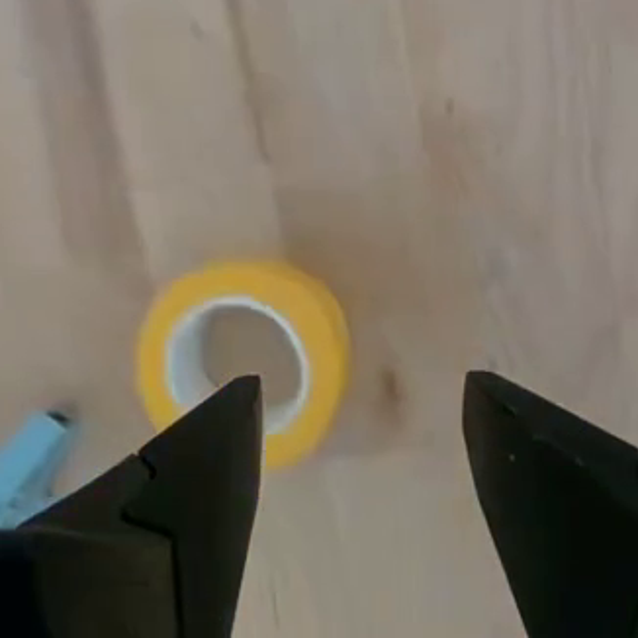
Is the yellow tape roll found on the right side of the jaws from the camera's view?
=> Nope.
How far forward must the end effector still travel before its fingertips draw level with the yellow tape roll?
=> Roughly 7.1 cm.
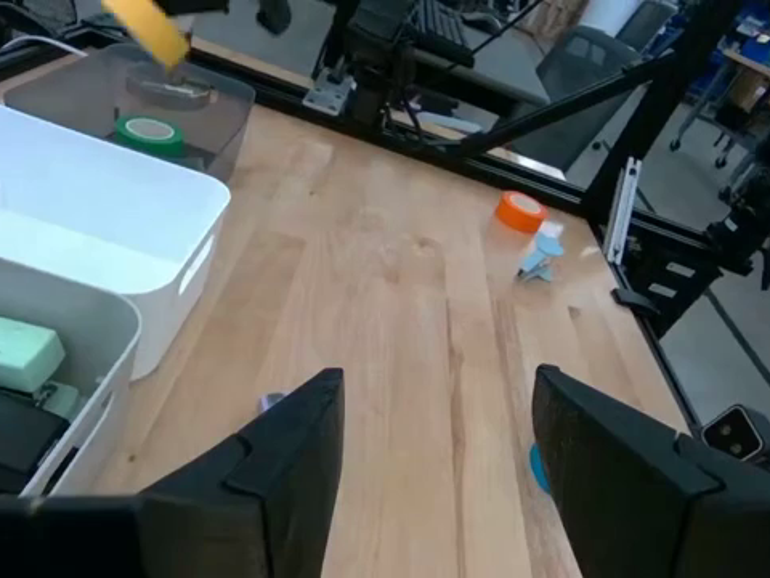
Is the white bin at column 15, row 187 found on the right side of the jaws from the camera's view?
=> Nope.
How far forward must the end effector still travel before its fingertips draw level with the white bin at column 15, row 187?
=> Roughly 27.5 cm.
